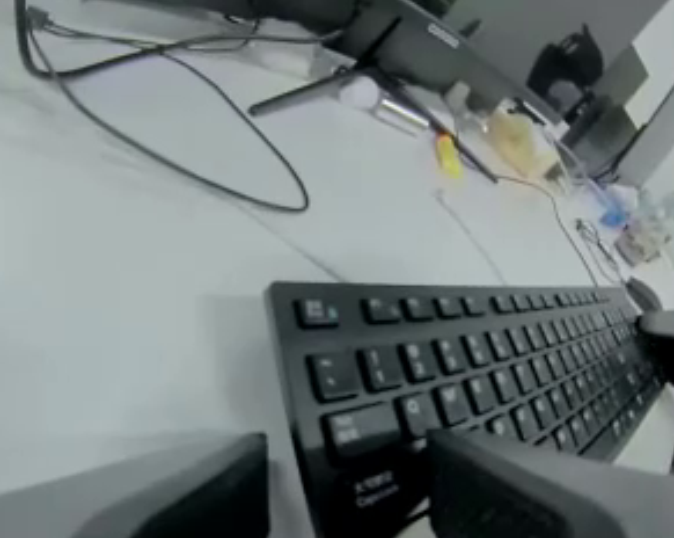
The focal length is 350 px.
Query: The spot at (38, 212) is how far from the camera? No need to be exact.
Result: 12 cm
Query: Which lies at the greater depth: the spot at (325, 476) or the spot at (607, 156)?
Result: The spot at (607, 156)
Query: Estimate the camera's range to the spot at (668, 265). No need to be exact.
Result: 97 cm
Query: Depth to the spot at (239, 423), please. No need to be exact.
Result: 12 cm
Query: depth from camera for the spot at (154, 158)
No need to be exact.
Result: 16 cm
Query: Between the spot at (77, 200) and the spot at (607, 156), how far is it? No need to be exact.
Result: 123 cm
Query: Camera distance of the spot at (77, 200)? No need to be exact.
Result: 13 cm
